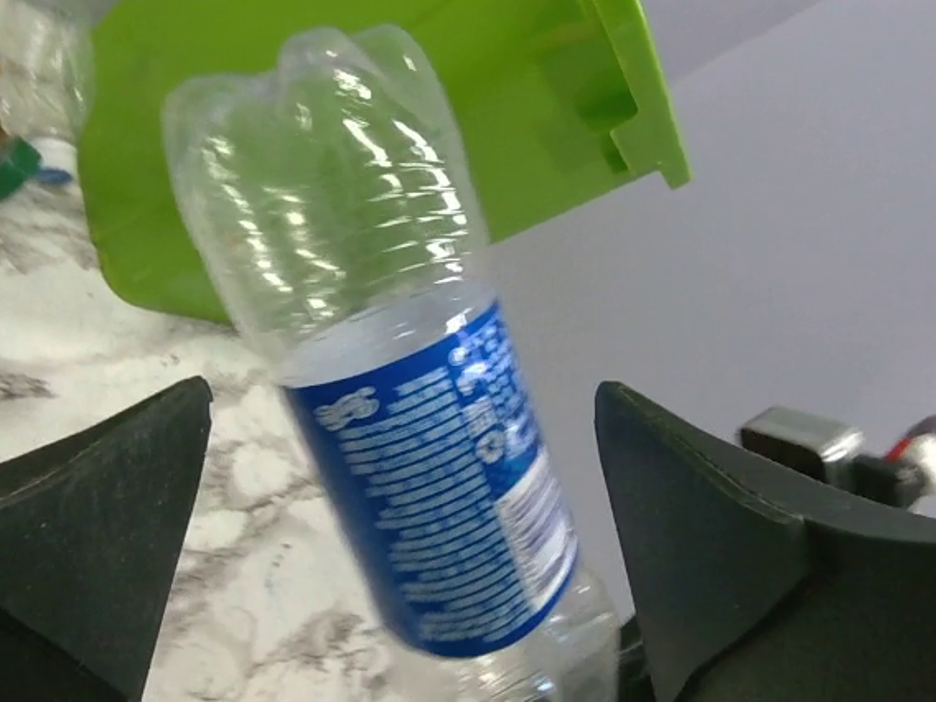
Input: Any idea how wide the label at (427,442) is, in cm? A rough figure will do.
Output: 5 centimeters.
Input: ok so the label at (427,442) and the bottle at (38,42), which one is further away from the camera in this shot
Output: The bottle.
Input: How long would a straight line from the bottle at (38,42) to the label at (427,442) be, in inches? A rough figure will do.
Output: 20 inches.
